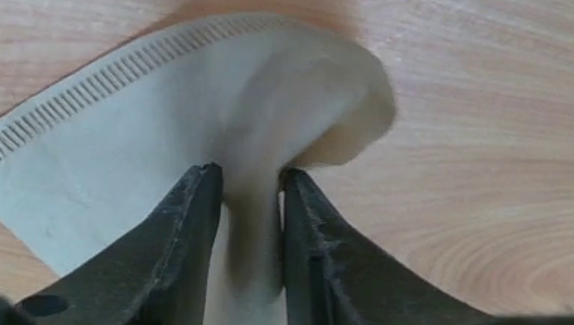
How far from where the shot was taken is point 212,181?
13.6 centimetres

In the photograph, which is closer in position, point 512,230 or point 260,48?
point 260,48

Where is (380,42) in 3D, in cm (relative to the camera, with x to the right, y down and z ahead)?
(2.0, -2.6, 14.0)

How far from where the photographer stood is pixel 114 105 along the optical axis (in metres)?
0.141

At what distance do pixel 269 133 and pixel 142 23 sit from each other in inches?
1.44

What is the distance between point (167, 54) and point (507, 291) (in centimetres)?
11.4

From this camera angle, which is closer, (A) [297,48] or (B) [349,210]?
(A) [297,48]

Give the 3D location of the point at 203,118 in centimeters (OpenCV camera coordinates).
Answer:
(-1.9, -1.0, 14.3)

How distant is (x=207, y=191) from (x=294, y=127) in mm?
27

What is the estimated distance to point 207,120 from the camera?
14.3cm

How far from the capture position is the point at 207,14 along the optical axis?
5.25 inches

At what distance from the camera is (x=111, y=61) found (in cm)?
13.7

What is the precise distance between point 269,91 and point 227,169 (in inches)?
0.85

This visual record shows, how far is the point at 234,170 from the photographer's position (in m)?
0.148

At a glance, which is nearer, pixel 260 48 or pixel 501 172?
pixel 260 48

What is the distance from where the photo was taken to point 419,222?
16.8cm

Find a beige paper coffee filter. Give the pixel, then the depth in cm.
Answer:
(205, 112), 14.2 cm

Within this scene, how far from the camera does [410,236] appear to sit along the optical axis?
17.0cm
